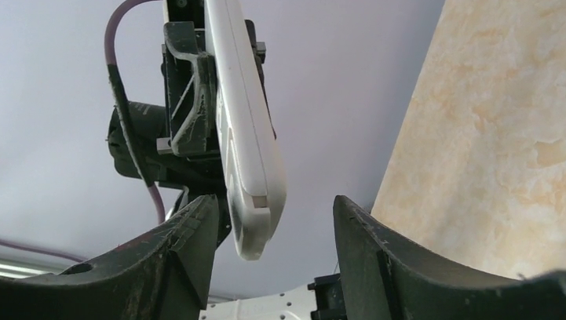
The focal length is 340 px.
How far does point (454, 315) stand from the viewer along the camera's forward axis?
0.163 ft

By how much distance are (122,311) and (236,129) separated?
0.249 feet

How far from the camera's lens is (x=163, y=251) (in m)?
0.085

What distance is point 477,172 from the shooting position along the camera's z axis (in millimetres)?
434

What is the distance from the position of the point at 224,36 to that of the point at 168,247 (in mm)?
100

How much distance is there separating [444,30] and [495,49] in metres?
0.152

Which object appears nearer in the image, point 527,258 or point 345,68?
point 527,258

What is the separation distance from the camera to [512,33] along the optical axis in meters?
0.428

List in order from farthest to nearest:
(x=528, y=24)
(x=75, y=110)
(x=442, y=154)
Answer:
(x=75, y=110), (x=442, y=154), (x=528, y=24)

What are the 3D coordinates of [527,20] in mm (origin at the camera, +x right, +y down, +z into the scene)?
(299, -171, 408)

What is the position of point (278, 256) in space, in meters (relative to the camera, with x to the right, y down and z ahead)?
(-0.011, 0.224, 0.791)

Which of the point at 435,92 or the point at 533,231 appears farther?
the point at 435,92

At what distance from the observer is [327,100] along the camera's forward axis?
69.6 cm

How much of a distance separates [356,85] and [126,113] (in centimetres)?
50.3

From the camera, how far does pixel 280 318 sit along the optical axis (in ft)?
1.471

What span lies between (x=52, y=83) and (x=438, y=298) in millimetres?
762

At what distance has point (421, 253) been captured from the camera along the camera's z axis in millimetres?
84

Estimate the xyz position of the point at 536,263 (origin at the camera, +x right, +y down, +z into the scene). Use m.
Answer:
(0.249, 0.102, 0.331)

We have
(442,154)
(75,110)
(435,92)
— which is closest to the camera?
(442,154)

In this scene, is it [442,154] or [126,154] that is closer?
[126,154]

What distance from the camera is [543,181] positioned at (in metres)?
0.342

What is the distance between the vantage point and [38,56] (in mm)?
619

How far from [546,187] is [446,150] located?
0.177 metres
